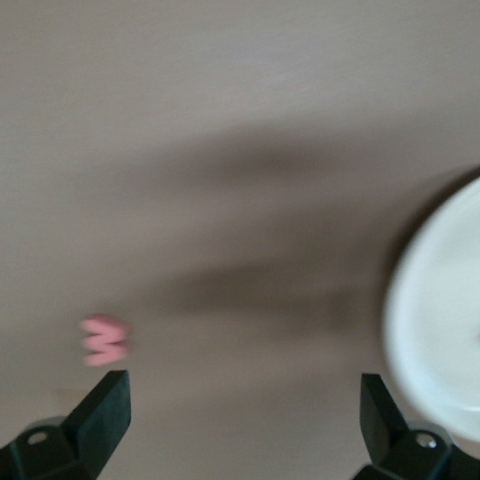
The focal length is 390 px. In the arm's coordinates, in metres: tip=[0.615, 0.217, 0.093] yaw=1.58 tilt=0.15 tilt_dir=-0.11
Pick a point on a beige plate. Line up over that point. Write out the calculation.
Beige plate: at (455, 399)
Going straight down, the gripper lands at: (258, 290)
Error right in the picture ≈ 0.132 m
Error up in the picture ≈ -0.076 m
Picture right, in the arm's axes = (cos(yaw), sin(yaw)) = (cos(1.58), sin(1.58)) = (-0.009, 1.000)
Picture up, in the arm's axes = (-sin(yaw), cos(yaw)) = (-1.000, -0.009)
Move = error right × picture right + error up × picture up = 0.132 × (-0.009, 1.000) + (-0.076) × (-1.000, -0.009) = (0.075, 0.133) m
Target = tip + move = (0.615, 0.217) + (0.075, 0.133) = (0.690, 0.350) m
Distance to move = √(0.075² + 0.133²) = 0.153 m
Lined up before moving (within 0.02 m)? 0.153 ≥ 0.02, so no
